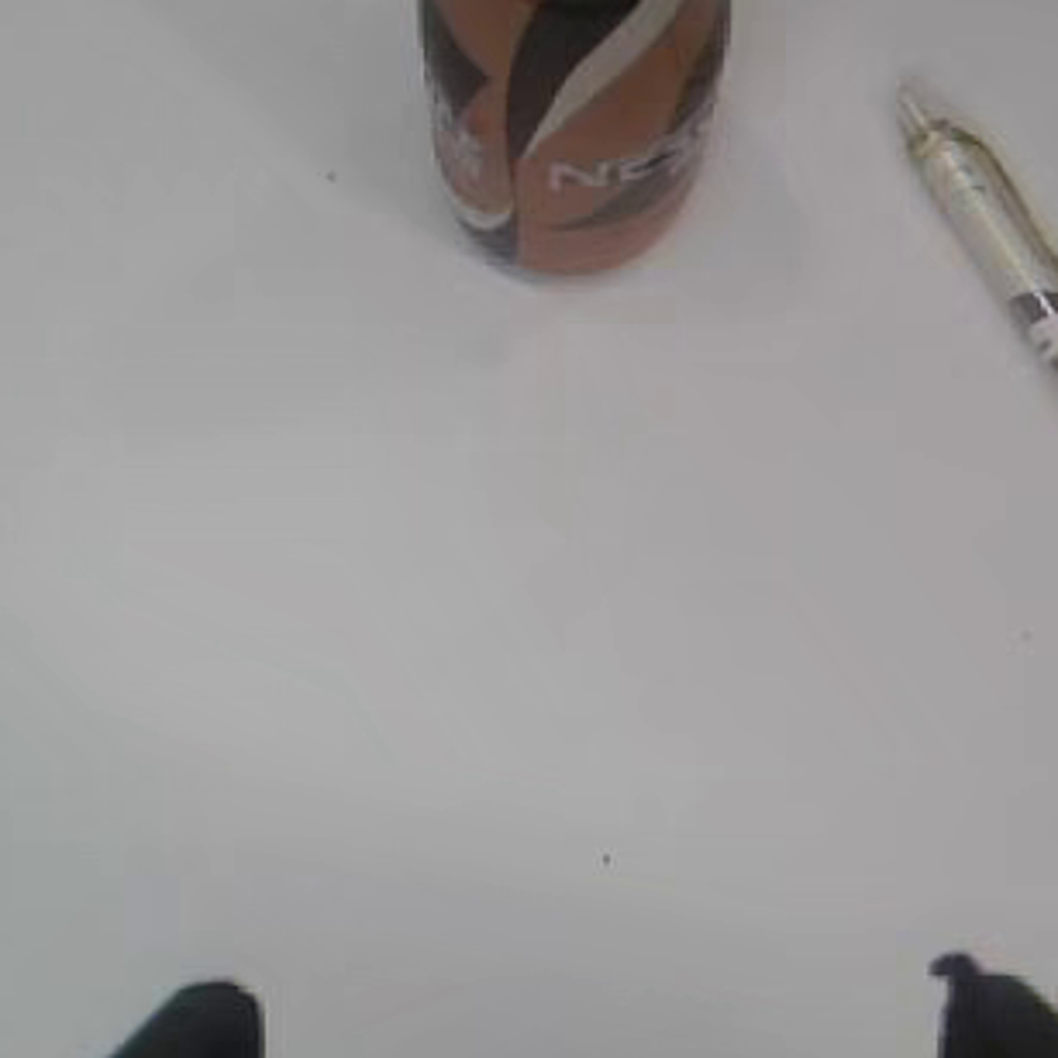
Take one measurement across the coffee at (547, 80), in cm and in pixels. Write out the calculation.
True size: about 5.3 cm
Edge pixels: (425, 80), (718, 80)
Size in pixels = 718 - 425 = 293 px
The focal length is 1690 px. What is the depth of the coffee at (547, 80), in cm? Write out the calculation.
Distance = focal length * true size / size in pixels = 1690 * 5.3 / 293 = 30.6 cm
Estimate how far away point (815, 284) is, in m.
0.379
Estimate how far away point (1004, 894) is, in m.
0.366
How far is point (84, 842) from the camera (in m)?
0.360
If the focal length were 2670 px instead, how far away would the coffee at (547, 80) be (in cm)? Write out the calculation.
Distance = focal length * true size / size in pixels = 2670 * 5.3 / 293 = 48.3 cm
